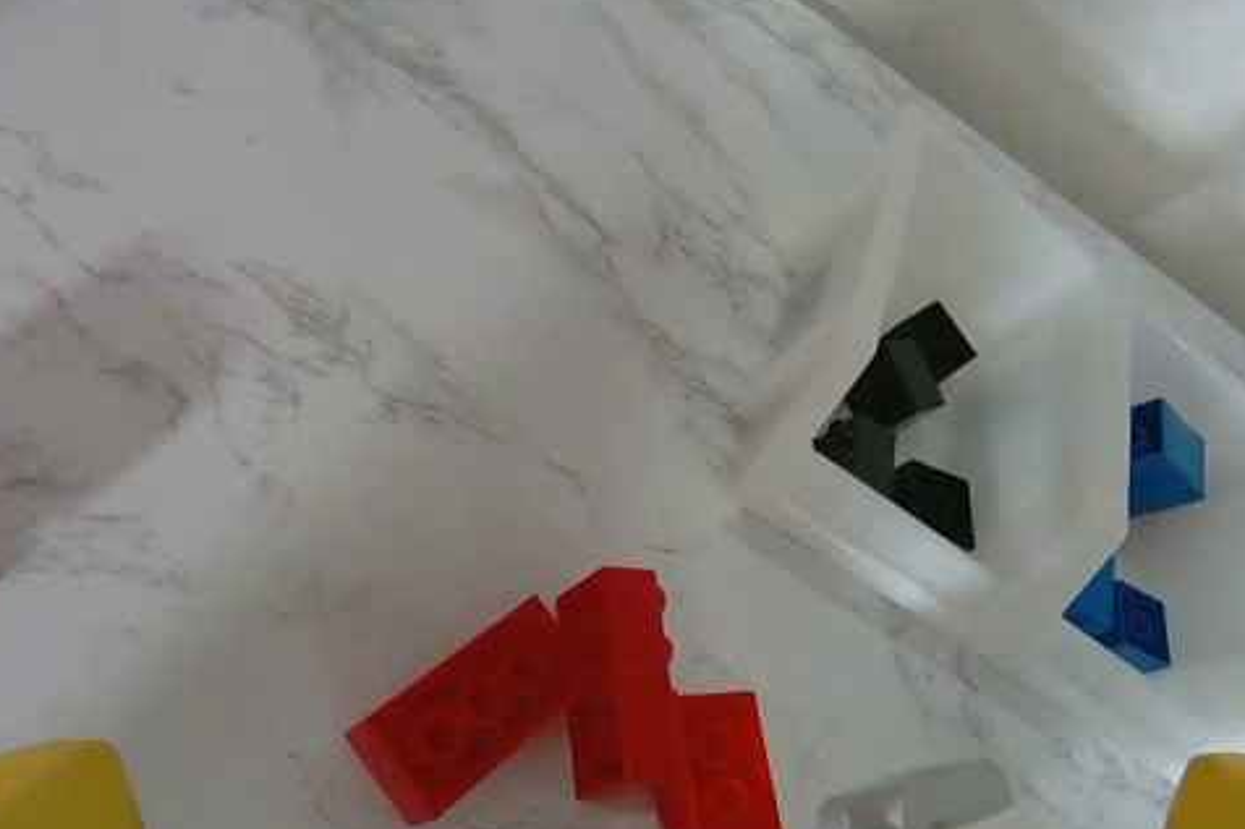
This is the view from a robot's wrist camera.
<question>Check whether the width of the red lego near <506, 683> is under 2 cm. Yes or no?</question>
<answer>no</answer>
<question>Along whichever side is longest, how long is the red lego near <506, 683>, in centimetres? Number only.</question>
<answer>6.4</answer>
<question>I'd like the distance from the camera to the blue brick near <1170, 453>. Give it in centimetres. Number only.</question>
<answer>43.2</answer>
